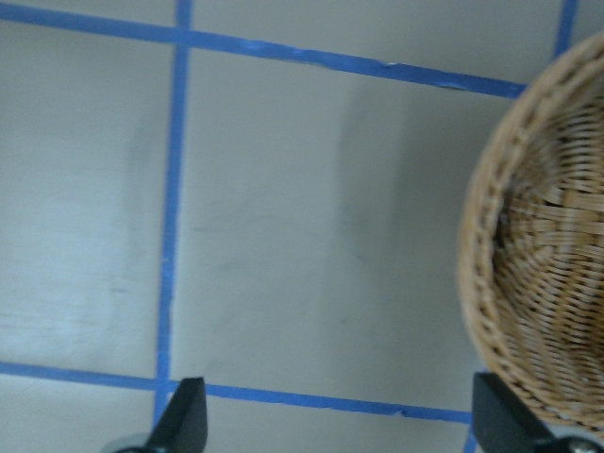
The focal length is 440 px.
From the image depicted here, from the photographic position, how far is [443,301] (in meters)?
0.307

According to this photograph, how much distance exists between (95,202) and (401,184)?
0.198 meters

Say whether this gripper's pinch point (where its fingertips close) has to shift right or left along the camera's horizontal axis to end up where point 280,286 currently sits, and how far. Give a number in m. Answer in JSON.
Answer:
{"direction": "left", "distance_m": 0.028}

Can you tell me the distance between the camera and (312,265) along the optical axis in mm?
298

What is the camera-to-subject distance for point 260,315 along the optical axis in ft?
0.997

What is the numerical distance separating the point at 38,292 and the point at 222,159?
0.504ft

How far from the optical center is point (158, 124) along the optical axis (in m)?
0.273

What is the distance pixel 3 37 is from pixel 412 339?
32.5 centimetres

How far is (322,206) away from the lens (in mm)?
289

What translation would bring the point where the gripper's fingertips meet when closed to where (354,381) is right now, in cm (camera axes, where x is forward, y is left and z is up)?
(15.8, -2.5, -5.5)

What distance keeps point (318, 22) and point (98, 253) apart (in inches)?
8.00

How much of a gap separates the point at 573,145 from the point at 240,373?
0.879ft

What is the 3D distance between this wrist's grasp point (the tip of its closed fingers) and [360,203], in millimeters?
151

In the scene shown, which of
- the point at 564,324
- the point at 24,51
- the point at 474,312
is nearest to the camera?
the point at 474,312

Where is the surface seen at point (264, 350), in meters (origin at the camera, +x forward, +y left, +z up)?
(0.310, 0.028, -0.088)

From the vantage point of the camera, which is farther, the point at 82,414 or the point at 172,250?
the point at 82,414

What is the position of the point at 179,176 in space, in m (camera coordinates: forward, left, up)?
(0.281, 0.079, 0.032)

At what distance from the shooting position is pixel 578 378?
0.280m

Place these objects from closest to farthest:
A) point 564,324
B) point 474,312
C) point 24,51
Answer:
point 474,312
point 24,51
point 564,324

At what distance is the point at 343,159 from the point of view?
0.283 m

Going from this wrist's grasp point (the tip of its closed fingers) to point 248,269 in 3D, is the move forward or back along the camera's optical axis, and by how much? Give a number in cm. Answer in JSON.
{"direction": "forward", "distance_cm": 13.6}

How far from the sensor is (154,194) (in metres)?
0.282

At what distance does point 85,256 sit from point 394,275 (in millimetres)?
207

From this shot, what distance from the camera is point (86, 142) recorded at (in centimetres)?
27.4

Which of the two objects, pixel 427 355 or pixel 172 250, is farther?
pixel 427 355

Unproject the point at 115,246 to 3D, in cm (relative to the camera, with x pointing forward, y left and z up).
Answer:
(28.9, 12.4, -1.3)

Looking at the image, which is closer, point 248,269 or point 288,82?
point 288,82
